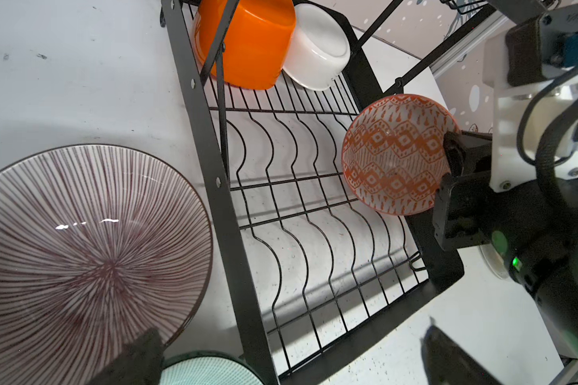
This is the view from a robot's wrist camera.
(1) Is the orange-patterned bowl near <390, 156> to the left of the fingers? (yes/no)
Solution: no
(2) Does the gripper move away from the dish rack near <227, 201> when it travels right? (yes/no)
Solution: yes
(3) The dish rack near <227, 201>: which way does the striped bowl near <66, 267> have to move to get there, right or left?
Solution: right
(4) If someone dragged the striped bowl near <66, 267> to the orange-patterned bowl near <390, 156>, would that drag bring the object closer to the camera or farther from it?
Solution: farther
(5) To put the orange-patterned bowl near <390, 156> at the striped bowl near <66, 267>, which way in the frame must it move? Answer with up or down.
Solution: down
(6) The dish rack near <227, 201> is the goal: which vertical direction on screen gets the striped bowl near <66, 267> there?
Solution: up
